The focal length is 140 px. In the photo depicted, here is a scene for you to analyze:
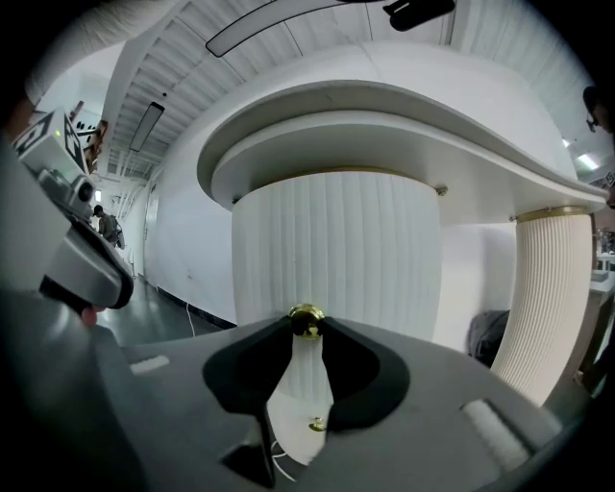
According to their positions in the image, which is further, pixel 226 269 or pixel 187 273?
pixel 187 273

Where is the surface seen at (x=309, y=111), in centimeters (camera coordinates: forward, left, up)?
(8.4, -0.2, 9.9)

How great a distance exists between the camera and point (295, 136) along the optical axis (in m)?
0.10

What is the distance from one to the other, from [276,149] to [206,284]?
1.28 metres

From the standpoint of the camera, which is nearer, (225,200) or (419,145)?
(419,145)

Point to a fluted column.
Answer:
(553, 289)

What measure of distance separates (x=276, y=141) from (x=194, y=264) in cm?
140.4

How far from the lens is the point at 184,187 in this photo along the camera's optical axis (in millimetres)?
1211

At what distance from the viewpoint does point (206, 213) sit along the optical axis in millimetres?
1027

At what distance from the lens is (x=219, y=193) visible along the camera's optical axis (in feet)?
0.64

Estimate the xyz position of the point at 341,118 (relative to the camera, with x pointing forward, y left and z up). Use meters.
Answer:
(0.083, -0.024, 0.091)

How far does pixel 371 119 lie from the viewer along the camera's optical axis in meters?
0.08

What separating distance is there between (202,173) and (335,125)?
0.18m

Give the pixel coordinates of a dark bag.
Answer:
[490,337]

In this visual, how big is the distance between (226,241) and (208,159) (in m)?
0.92

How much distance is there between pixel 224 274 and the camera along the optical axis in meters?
0.94

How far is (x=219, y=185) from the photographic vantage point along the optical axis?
16.9 centimetres

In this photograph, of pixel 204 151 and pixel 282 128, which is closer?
pixel 282 128

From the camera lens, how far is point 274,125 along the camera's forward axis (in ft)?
0.32

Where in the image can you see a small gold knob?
(306, 318)
